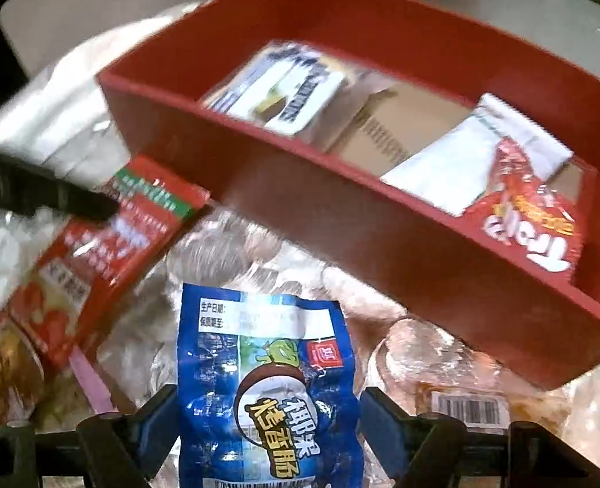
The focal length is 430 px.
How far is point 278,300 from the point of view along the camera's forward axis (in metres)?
0.146

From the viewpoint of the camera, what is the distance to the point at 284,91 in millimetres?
229

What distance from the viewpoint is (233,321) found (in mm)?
136

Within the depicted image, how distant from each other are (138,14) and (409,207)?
0.414m

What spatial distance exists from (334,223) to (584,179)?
7.66 inches

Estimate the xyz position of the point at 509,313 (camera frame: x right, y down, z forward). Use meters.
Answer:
(0.081, 0.024, 0.148)

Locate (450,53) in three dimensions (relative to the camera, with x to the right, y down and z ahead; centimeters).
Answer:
(10.5, -13.5, 26.5)

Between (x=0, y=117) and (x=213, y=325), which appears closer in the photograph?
(x=213, y=325)

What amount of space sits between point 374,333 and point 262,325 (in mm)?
72

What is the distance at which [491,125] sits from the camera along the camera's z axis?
0.238m

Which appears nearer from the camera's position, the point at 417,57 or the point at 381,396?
the point at 381,396

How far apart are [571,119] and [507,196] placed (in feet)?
0.383

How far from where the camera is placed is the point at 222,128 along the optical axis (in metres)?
0.175

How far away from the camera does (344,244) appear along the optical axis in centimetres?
18.8

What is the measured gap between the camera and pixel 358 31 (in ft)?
0.967

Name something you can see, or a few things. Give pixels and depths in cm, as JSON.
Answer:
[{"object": "red box", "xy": [418, 260], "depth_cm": 16.3}, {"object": "red packet", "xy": [532, 231], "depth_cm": 18.9}, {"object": "white packet", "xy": [452, 157], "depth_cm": 22.1}, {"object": "brown snack bag", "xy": [1, 374], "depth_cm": 17.3}, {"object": "blue snack packet", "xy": [270, 403], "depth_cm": 12.1}]

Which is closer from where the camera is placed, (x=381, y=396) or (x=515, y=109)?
(x=381, y=396)

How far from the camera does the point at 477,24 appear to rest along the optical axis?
0.776 feet
